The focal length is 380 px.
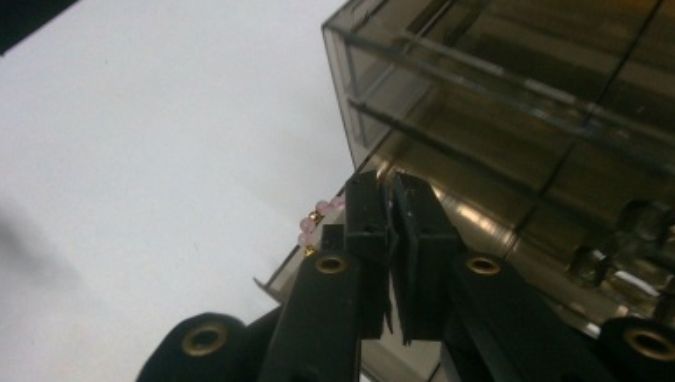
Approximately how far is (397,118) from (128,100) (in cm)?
22.1

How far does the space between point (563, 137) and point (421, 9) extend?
85 millimetres

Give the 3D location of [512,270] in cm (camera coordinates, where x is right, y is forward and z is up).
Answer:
(3.2, 6.9, -1.5)

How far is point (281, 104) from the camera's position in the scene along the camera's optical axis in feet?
0.81

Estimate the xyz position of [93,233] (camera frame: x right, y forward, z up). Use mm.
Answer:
(-143, 226, -25)

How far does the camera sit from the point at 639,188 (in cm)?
9.1

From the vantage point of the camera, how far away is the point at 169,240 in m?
0.21

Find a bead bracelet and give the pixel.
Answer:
(316,221)

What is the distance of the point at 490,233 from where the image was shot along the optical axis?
177 mm

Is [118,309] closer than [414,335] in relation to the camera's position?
No

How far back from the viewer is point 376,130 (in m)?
0.16

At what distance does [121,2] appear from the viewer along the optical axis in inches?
13.30

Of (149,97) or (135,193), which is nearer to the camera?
(135,193)

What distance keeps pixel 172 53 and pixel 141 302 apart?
18.8cm

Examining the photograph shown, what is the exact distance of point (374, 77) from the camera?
132mm

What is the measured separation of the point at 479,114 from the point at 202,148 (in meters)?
0.18

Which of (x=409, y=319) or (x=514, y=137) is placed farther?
(x=514, y=137)

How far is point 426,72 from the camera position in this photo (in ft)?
0.36
